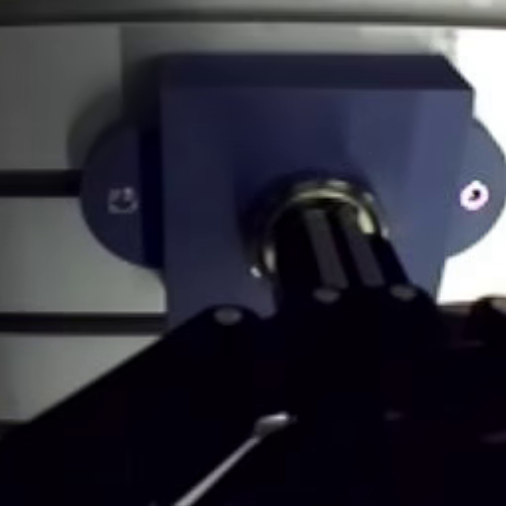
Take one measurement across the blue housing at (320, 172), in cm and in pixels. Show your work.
Physical span ≈ 11.4 cm
Edge pixels: (80, 200), (501, 152)
Span in pixels = √((501 - 80)² + (200 - 152)²) = 424 px
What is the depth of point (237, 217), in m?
0.185
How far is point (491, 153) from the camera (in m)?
0.195
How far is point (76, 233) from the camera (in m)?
0.216
